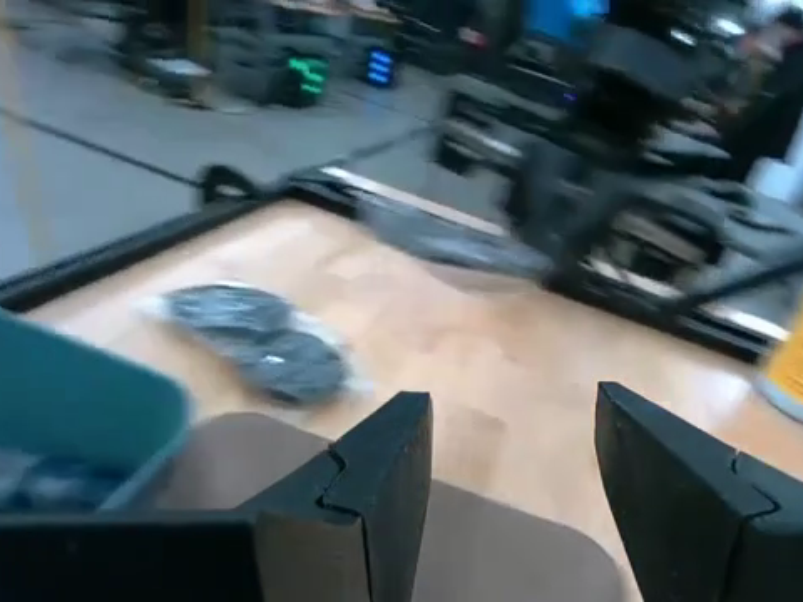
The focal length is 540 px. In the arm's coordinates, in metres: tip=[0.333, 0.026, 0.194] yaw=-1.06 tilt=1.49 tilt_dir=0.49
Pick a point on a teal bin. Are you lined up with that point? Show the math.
Teal bin: at (27, 390)
Where the gripper would land, going straight down: below the image
Offset right in the image ≈ -0.196 m
Offset up in the image ≈ 0.135 m
Image right, in the arm's axes = (cos(yaw), sin(yaw)) = (cos(-1.06), sin(-1.06)) = (0.489, -0.872)
Image up, in the arm's axes = (-sin(yaw), cos(yaw)) = (0.872, 0.489)
Move = offset right × image right + offset up × image up = -0.196 × (0.489, -0.872) + 0.135 × (0.872, 0.489) = (0.022, 0.237) m
Target = tip + move = (0.333, 0.026) + (0.022, 0.237) = (0.355, 0.263) m
Length of the move = √(0.022² + 0.237²) = 0.238 m
Lined up (within 0.02 m)? 0.238 ≥ 0.02, so no
